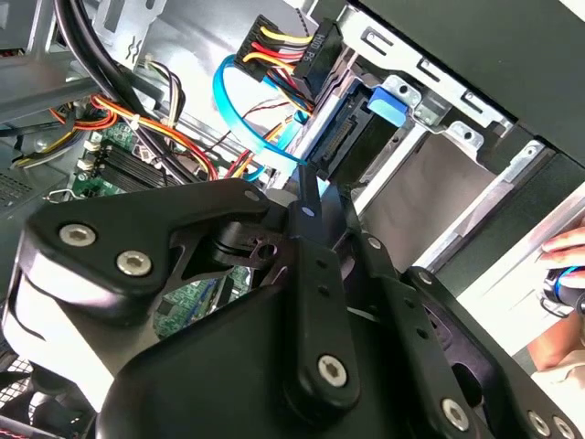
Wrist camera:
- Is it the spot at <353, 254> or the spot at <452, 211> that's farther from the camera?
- the spot at <452, 211>
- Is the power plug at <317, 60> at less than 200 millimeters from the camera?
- yes
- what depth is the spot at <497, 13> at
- 122 millimeters
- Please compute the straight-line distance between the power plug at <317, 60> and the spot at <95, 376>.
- 112 millimeters
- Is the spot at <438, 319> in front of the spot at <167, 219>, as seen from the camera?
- no
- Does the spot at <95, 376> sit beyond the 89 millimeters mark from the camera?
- no
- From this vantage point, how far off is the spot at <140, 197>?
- 88 millimeters
